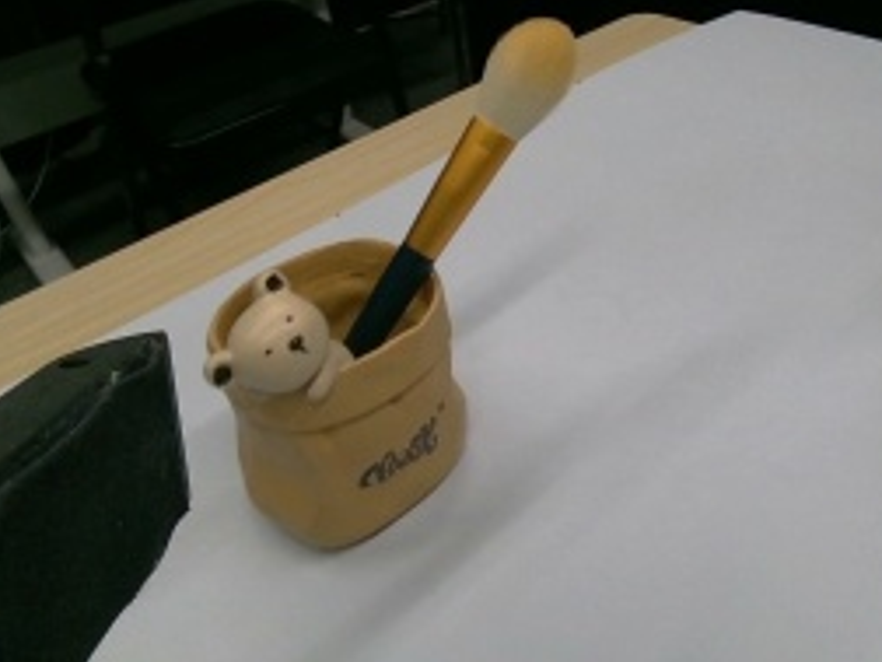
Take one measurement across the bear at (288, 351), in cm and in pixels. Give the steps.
Physical span ≈ 3.2 cm
Endpoints: (235, 320), (334, 379)
Span in pixels = √((334 - 235)² + (379 - 320)²) = 115 px
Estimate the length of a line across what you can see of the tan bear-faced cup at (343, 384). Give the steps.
Physical span ≈ 9.8 cm
Endpoints: (297, 255), (391, 520)
Span in pixels = √((391 - 297)² + (520 - 255)²) = 281 px
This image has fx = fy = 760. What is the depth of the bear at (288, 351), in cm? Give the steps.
Distance from the camera = focal length · physical span / span in pixels = 760 · 3.2 / 115 = 21.1 cm
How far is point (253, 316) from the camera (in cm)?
20.6
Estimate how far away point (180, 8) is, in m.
1.473
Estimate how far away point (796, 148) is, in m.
0.447
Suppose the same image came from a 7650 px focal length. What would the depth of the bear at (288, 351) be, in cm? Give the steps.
Distance from the camera = focal length · physical span / span in pixels = 7650 · 3.2 / 115 = 212.9 cm
